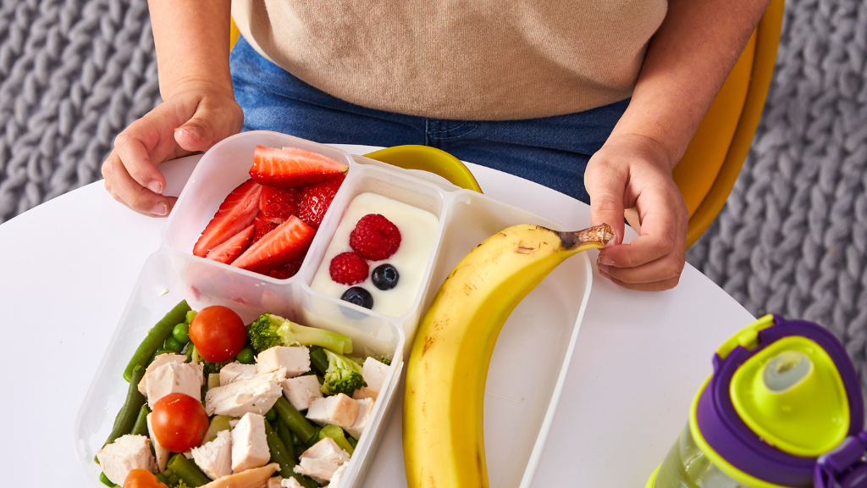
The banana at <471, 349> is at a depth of 35 centimeters.
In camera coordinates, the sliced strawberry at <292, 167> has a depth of 39 centimeters.
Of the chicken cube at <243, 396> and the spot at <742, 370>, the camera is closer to the spot at <742, 370>.
